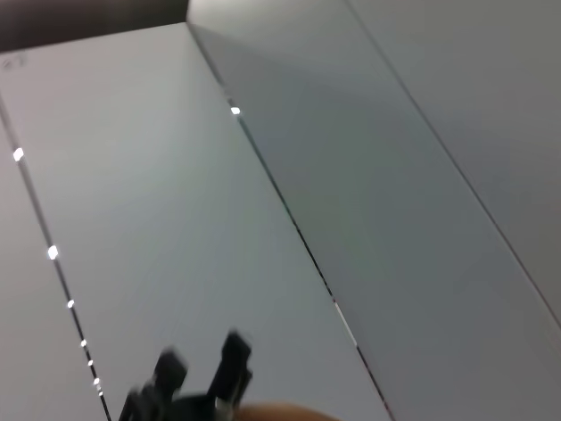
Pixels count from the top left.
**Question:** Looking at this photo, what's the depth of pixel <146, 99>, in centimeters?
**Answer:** Estimated at 106.6 centimeters.

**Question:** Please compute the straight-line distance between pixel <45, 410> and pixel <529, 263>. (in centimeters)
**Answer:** Roughly 68.0 centimeters in a straight line.

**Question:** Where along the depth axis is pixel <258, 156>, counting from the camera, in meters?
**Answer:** The depth is 1.072 meters.

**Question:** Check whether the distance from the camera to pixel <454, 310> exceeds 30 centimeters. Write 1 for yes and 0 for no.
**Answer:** 1

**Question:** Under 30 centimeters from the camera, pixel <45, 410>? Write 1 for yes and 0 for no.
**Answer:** 0

